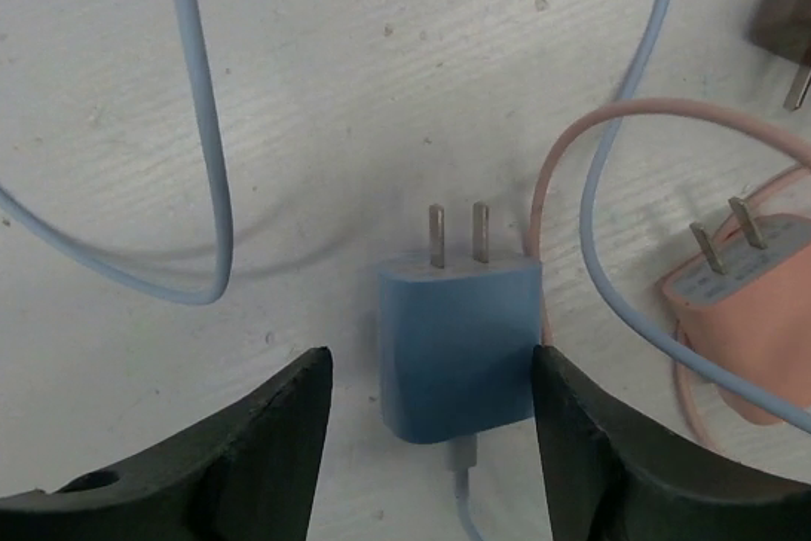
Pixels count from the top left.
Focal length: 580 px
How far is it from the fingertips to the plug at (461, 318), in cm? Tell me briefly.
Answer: Distance from the fingertips to the plug at (461, 318): 1.5 centimeters.
